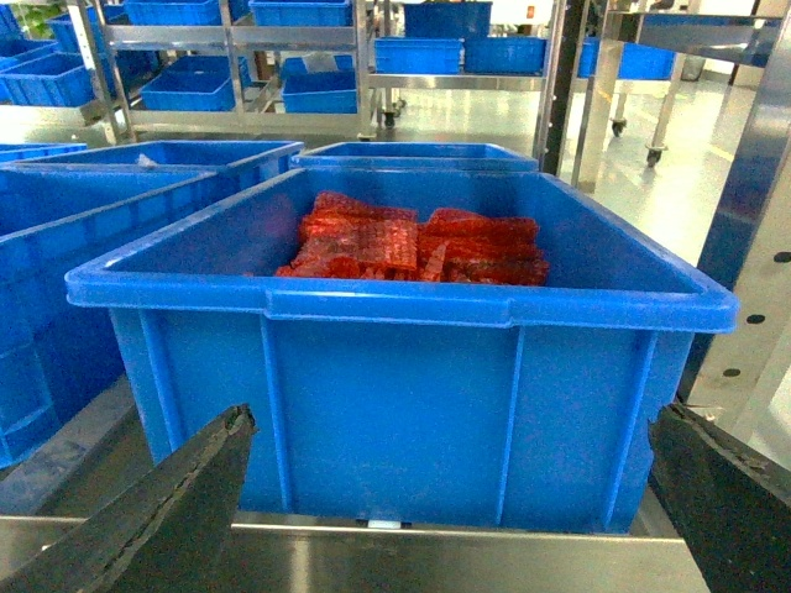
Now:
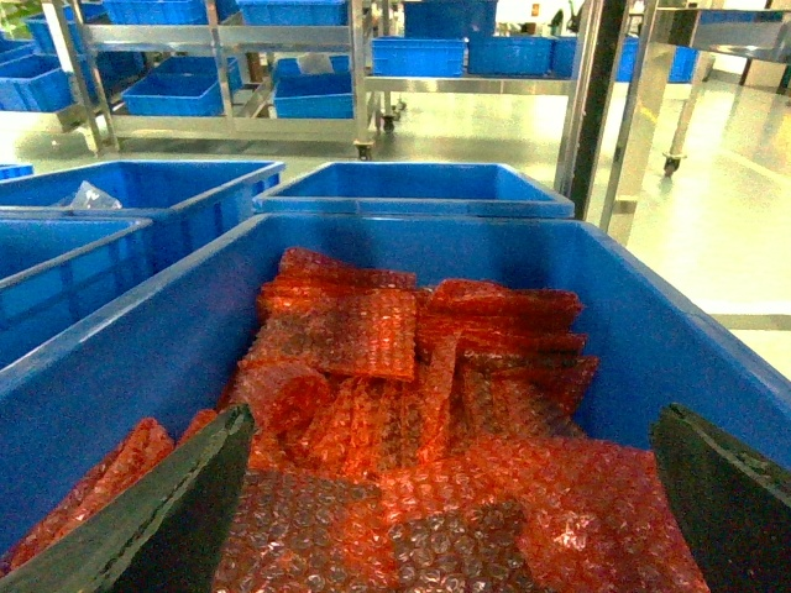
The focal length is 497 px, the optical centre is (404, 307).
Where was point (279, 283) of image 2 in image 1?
[315, 216]
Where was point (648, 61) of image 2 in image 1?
[602, 54]
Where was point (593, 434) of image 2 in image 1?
hidden
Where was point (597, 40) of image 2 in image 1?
[562, 35]
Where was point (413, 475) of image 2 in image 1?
hidden
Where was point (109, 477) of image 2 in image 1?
hidden
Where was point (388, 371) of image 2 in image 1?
[398, 262]
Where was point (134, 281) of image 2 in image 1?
hidden
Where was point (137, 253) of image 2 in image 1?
[207, 196]
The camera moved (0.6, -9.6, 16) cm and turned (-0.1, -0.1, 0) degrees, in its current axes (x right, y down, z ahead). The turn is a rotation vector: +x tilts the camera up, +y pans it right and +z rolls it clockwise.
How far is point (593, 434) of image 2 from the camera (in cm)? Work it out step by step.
Same point in image 1: hidden, so can't triangulate
Depth by eye ≈ 41.4 cm
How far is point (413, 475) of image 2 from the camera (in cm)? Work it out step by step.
Same point in image 1: hidden, so can't triangulate
Depth by eye ≈ 26.6 cm
